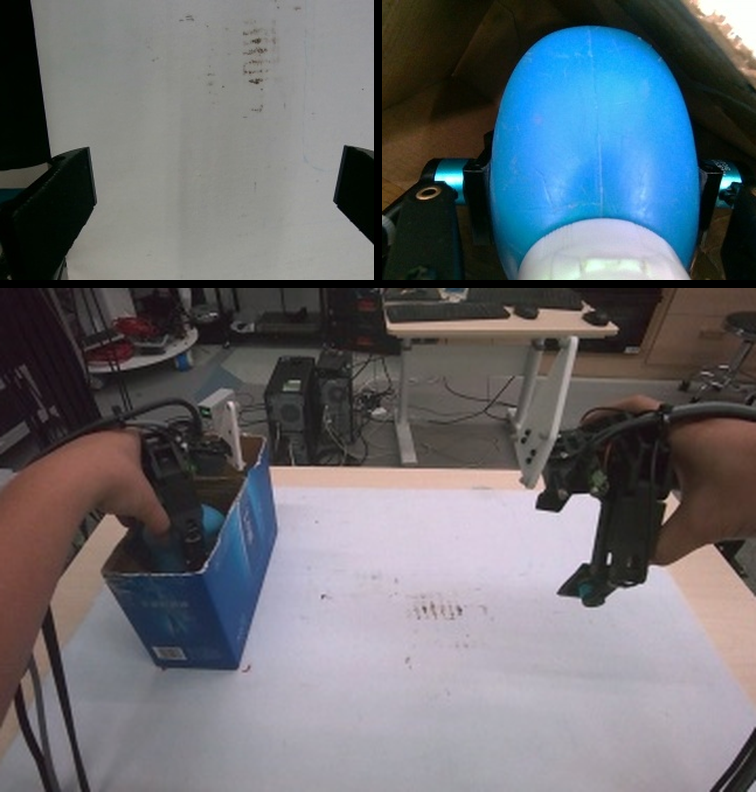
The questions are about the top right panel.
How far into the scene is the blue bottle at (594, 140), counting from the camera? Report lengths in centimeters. 7.3
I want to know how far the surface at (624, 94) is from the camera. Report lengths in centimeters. 7.7
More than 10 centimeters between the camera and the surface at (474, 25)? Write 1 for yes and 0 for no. 1
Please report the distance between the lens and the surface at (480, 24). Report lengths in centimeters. 18.7
